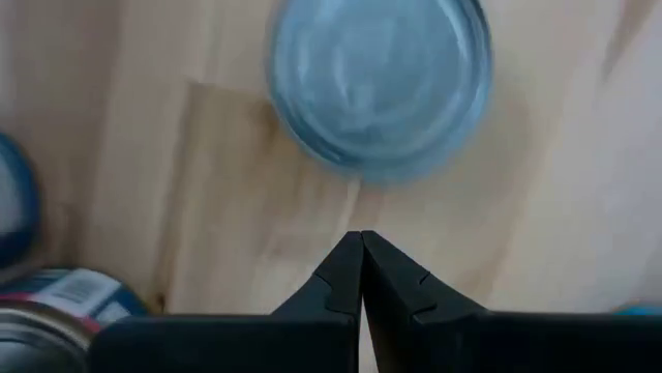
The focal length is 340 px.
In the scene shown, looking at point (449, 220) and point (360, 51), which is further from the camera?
point (449, 220)

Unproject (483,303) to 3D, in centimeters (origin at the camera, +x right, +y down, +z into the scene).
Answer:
(8.3, 6.2, 18.3)

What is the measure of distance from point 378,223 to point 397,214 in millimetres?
11

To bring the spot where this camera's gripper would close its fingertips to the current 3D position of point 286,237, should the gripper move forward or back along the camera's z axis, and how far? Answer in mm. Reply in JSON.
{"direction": "forward", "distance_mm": 54}

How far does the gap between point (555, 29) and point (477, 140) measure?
63 millimetres

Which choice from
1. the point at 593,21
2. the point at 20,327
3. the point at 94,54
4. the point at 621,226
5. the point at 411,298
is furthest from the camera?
the point at 621,226

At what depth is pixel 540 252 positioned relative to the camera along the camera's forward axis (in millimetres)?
181

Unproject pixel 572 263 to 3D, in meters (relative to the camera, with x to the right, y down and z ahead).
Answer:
(0.134, 0.041, 0.185)

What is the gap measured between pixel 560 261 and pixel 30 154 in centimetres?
26.6

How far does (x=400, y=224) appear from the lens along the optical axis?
0.554 ft

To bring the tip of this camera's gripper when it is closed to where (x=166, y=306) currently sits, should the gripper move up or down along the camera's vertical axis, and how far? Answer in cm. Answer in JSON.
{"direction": "down", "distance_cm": 3.8}

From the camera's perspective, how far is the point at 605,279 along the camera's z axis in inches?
7.46

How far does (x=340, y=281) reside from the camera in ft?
0.229

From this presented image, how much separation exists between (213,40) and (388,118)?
8.4 centimetres

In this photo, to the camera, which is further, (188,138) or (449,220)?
(449,220)

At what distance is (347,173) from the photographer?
161mm

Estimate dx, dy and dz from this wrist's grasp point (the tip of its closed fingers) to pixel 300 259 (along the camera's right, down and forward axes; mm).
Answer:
(-26, 16, 57)

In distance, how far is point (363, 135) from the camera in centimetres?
15.6

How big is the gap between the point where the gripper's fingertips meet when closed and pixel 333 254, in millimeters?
26

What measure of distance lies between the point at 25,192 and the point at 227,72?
0.101 meters

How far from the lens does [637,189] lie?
180 mm

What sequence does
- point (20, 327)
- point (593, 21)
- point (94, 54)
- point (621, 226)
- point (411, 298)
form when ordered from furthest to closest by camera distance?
point (621, 226)
point (593, 21)
point (94, 54)
point (20, 327)
point (411, 298)

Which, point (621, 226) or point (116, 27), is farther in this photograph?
point (621, 226)

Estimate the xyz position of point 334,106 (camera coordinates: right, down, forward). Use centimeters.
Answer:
(0.1, -3.8, 15.3)

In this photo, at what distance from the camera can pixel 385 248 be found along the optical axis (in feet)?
0.296

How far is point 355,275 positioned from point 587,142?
6.53 inches

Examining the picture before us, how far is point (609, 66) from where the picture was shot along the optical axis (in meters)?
0.165
